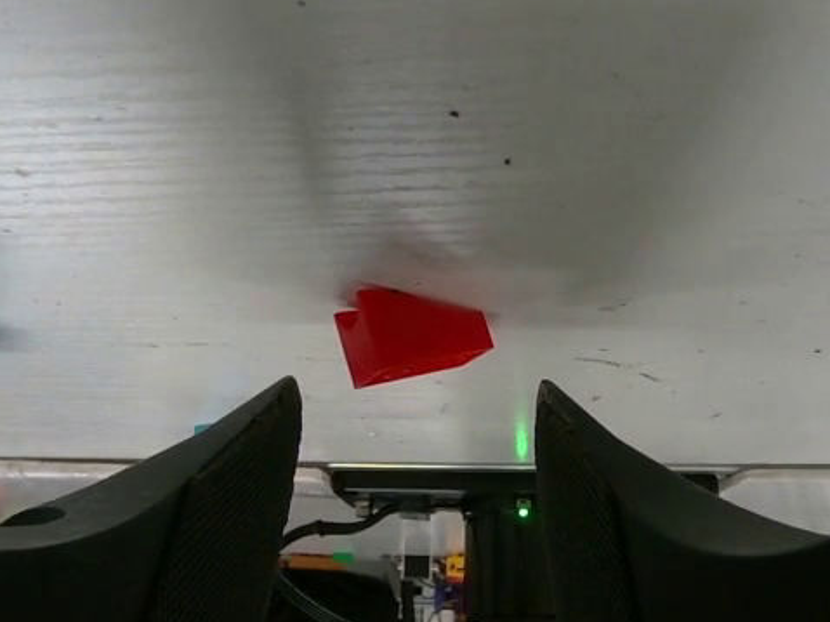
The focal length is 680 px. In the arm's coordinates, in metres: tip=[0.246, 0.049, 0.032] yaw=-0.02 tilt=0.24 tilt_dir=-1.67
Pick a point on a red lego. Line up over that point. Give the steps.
Red lego: at (410, 334)
Going straight down, the gripper lands at: (418, 340)
Offset right in the image ~ -0.002 m
Offset up in the image ~ -0.001 m
Image right, in the arm's axes = (cos(yaw), sin(yaw)) = (cos(-0.02), sin(-0.02)) = (1.000, -0.020)
Image up, in the arm's axes = (-sin(yaw), cos(yaw)) = (0.020, 1.000)
Move = offset right * image right + offset up * image up = -0.002 * (1.000, -0.020) + (-0.001) * (0.020, 1.000) = (-0.002, -0.001) m
New position = tip + move = (0.246, 0.049) + (-0.002, -0.001) = (0.244, 0.048) m
Distance to move = sqrt((-0.002)**2 + (-0.001)**2) = 0.002 m
Lined up to begin with (within 0.02 m)? 0.002 < 0.02, so yes
